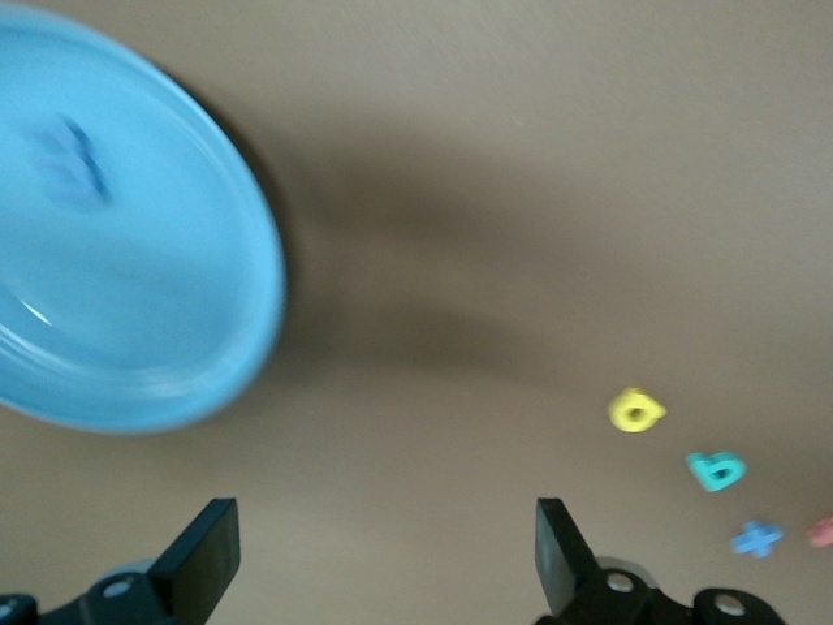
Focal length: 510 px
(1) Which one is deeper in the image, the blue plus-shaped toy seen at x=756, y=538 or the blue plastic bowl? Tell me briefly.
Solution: Farther: the blue plus-shaped toy
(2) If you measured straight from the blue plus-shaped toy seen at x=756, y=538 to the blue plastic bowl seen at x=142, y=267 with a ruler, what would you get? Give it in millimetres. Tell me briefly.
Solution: About 425 millimetres apart.
